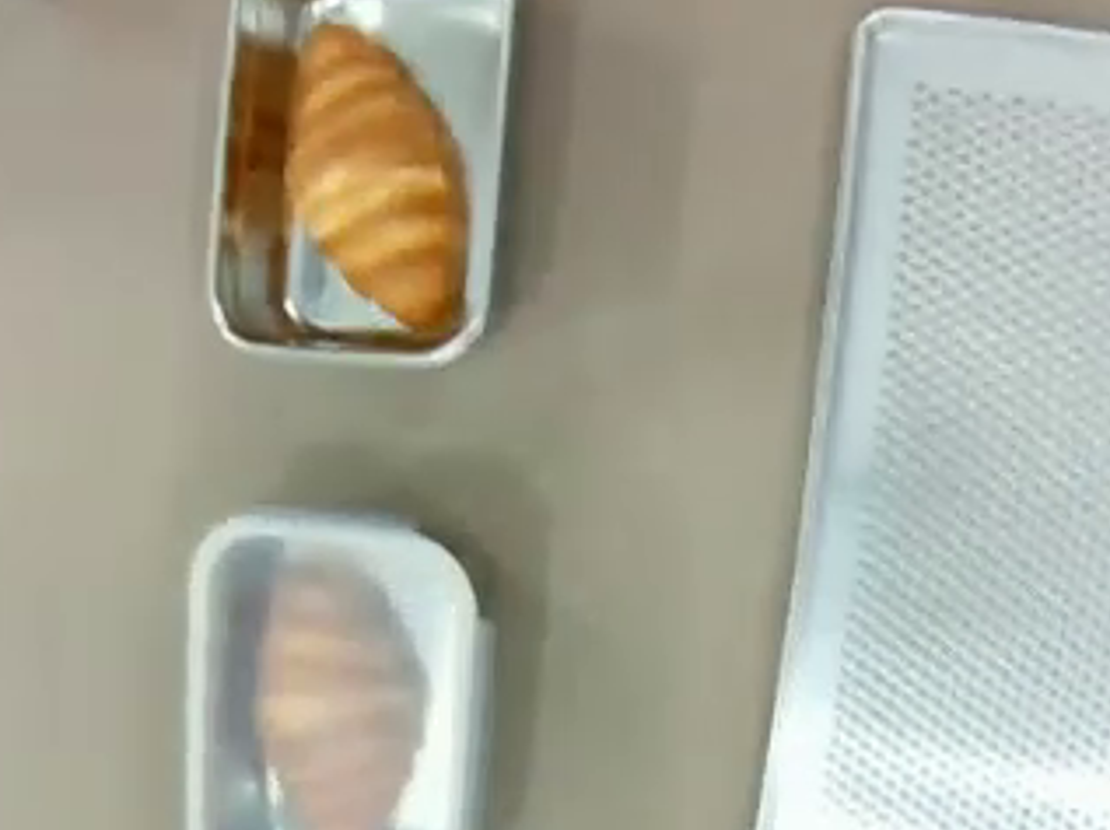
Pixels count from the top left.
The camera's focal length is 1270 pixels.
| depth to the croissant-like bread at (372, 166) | 50.3 cm |
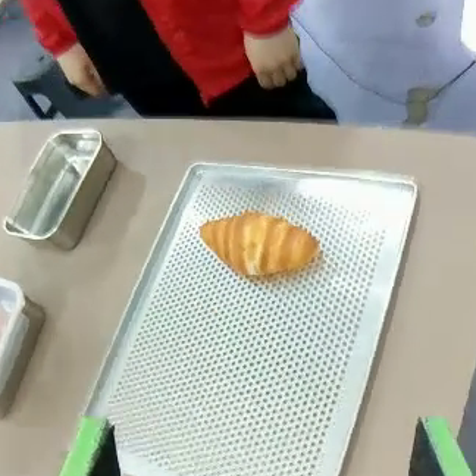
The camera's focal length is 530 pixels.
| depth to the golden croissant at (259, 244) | 57.1 cm |
